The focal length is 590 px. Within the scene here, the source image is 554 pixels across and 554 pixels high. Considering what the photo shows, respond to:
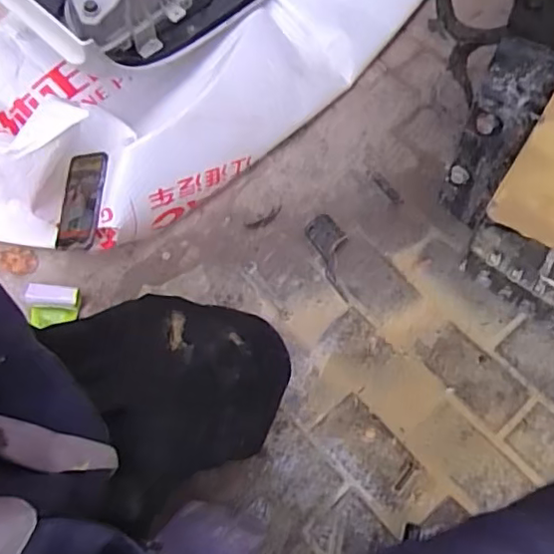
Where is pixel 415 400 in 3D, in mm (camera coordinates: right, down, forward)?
(212, 189, 901)

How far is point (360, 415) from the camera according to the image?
89.7 cm

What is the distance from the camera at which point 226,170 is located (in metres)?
1.021

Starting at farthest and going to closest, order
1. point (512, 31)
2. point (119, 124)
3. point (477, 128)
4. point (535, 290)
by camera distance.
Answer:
point (119, 124) → point (535, 290) → point (477, 128) → point (512, 31)

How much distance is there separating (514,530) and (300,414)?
588 mm

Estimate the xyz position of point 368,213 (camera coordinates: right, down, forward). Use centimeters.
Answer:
(16.2, -11.2, 104.0)

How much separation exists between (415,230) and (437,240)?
0.136ft

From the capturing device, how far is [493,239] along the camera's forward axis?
1.641 ft

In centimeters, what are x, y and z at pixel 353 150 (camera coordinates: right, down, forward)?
(14.4, -23.8, 110.7)

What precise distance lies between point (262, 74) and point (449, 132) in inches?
14.23

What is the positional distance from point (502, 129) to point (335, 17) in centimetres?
86.0

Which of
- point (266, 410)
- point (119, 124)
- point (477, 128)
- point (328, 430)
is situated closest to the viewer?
point (477, 128)

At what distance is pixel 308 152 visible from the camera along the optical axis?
111.3 centimetres

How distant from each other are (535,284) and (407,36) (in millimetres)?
881

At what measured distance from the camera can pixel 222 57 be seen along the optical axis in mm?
1071

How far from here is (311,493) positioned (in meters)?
0.857

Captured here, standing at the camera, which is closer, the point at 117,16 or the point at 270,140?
the point at 117,16

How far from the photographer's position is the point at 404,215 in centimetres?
104.4

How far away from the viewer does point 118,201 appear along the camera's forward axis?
0.918m

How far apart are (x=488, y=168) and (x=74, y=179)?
2.350 feet

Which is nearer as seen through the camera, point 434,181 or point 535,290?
point 535,290

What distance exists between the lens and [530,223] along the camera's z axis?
0.451m

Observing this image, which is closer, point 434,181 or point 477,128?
point 477,128
